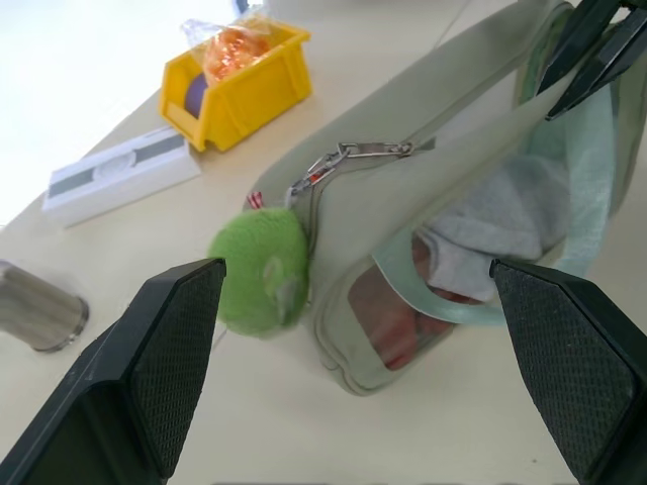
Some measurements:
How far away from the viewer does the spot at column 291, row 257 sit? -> around 17.0 centimetres
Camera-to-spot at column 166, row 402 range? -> around 6.8 centimetres
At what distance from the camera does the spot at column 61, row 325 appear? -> around 36.0 centimetres
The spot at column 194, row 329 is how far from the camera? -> around 8.0 centimetres
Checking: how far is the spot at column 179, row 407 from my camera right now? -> around 7.2 centimetres
